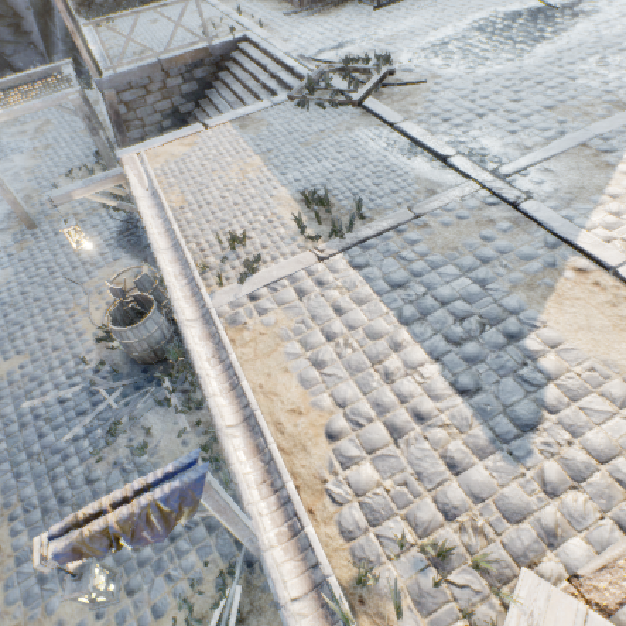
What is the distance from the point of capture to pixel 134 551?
6970 millimetres

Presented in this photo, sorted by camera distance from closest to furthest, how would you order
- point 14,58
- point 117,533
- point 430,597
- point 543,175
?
point 430,597, point 117,533, point 543,175, point 14,58

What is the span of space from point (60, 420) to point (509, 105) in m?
9.80

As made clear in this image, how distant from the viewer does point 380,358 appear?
175 inches

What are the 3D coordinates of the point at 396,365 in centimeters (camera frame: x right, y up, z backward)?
(82, -50, -436)

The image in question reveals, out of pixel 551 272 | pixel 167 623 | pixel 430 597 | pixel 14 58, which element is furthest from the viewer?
pixel 14 58

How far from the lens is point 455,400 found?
401cm

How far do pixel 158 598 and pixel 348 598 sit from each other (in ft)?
14.7

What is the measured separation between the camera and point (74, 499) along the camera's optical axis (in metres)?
7.70

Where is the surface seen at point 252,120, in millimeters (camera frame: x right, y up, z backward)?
(-1127, 3658, -8497)

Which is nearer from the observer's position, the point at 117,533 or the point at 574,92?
the point at 117,533

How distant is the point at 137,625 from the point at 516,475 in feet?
18.4

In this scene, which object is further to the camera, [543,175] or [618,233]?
[543,175]

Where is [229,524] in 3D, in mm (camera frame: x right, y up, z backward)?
(-921, -2381, -5281)

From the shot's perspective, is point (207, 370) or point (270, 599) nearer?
point (207, 370)

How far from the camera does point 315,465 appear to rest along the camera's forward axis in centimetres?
386

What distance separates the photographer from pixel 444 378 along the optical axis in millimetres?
4173

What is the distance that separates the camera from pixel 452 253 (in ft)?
17.1

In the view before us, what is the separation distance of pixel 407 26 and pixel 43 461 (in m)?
12.0

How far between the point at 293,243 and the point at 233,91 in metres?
7.67

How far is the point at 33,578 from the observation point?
700 centimetres

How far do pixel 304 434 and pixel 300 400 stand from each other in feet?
1.14

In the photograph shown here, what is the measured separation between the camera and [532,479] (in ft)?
11.4
